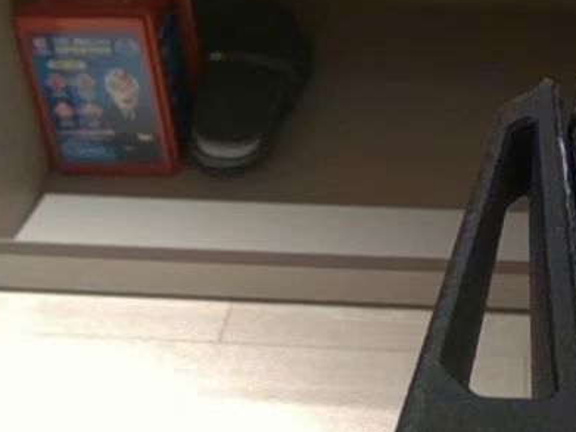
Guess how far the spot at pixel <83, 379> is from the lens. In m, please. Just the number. 0.981
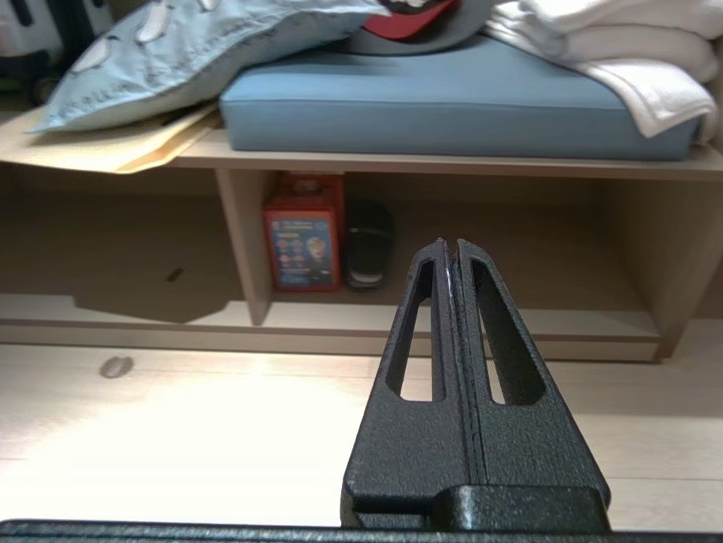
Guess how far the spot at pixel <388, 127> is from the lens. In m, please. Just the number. 0.727
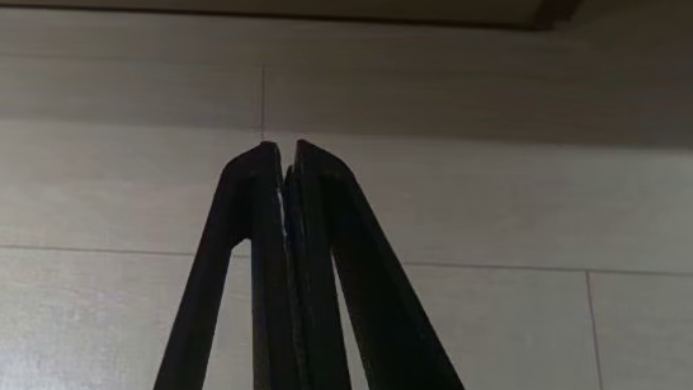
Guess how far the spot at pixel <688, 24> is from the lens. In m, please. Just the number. 0.872
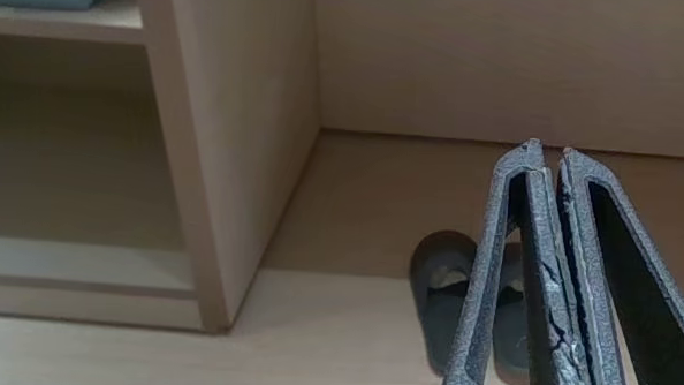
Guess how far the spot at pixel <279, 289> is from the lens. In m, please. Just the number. 1.072
